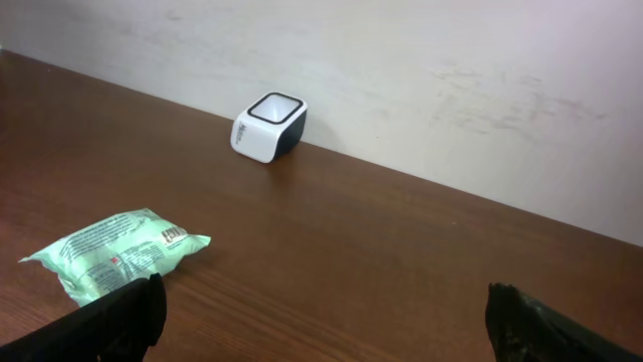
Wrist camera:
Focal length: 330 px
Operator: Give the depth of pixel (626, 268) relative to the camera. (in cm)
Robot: 48.0 centimetres
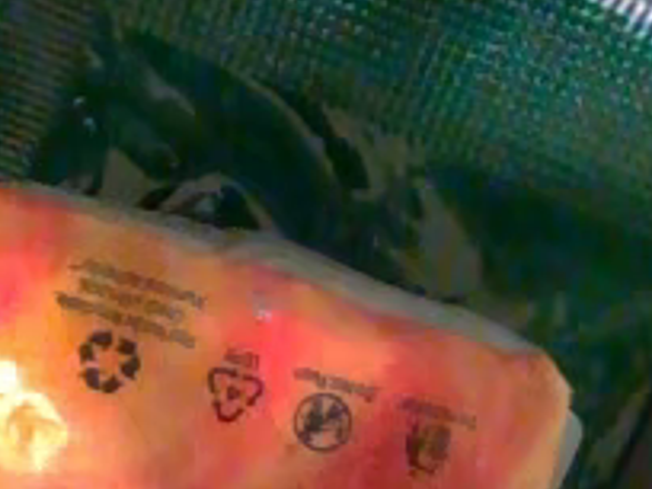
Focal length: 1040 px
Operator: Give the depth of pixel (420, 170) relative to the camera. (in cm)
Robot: 10.7 centimetres
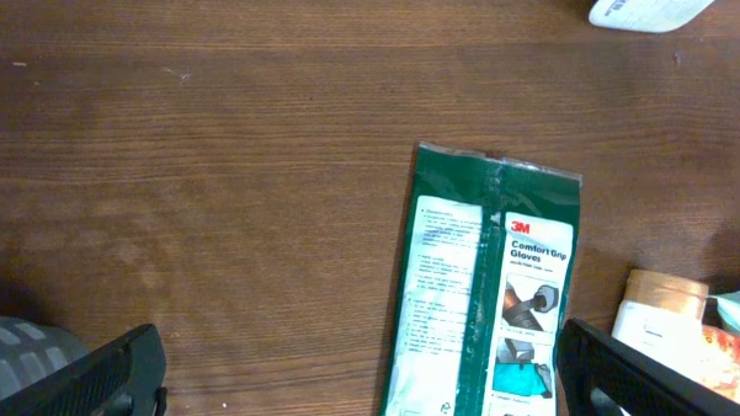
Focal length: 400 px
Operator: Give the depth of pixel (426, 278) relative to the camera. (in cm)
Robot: 30.8 centimetres
